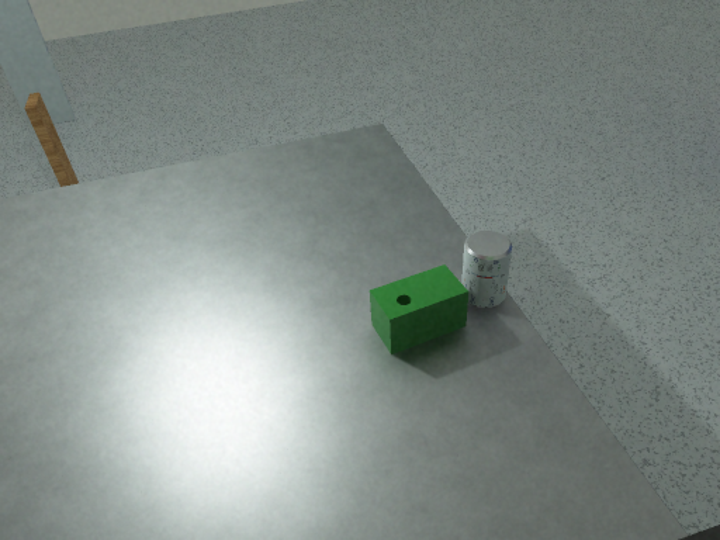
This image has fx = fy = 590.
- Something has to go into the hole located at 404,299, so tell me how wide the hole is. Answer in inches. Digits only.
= 0.9
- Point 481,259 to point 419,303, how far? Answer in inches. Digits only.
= 4.7
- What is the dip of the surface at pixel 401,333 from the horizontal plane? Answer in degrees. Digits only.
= 90
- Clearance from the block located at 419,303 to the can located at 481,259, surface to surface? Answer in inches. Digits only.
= 1.1
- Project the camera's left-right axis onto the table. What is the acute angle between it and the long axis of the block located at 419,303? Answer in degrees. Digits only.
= 24
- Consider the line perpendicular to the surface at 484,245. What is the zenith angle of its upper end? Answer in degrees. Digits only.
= 0
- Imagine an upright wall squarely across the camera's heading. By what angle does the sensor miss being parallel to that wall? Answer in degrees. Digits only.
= 40
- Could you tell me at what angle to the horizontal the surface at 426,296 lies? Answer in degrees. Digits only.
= 0
